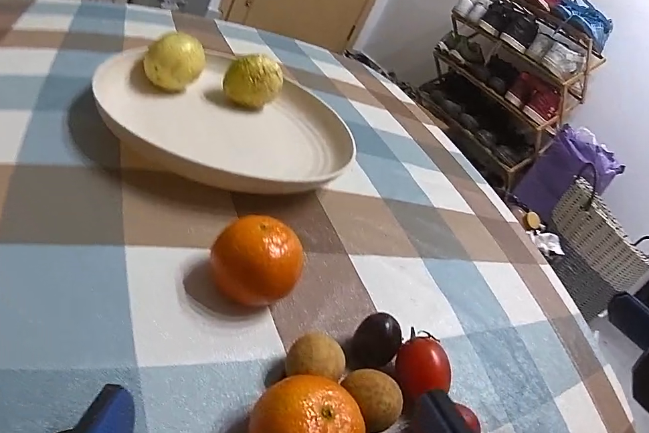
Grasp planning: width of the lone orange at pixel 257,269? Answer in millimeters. 41
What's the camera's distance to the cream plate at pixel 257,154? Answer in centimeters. 28.3
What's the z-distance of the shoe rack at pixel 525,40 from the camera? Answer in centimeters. 124.2
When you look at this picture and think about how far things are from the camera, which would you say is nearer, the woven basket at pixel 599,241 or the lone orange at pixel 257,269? lone orange
